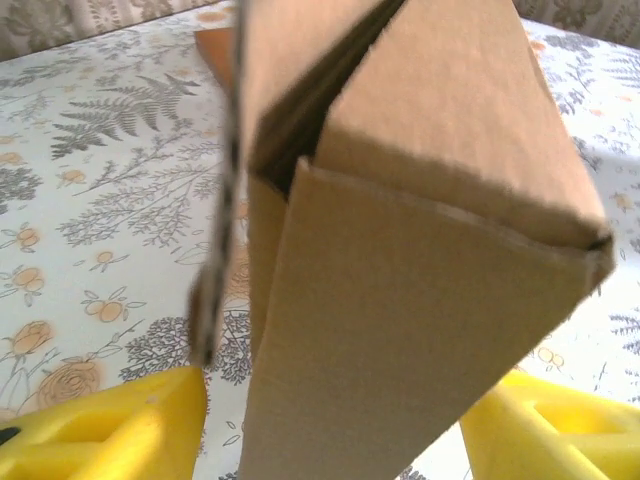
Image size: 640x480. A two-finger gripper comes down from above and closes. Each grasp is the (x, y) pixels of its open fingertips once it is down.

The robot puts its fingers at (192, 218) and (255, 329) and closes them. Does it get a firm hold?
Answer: No

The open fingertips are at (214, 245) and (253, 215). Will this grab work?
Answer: Yes

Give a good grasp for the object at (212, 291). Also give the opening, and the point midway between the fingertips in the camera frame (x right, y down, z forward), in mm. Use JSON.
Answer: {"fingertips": [[204, 241], [246, 242]], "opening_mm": 22, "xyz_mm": [-52, 1, 208]}

